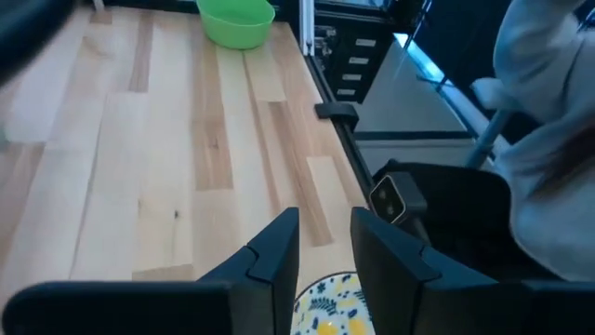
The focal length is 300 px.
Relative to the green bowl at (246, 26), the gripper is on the right.
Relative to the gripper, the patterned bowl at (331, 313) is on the right.
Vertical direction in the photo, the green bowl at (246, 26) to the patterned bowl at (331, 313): down.
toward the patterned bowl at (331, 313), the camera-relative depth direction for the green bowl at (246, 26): closer
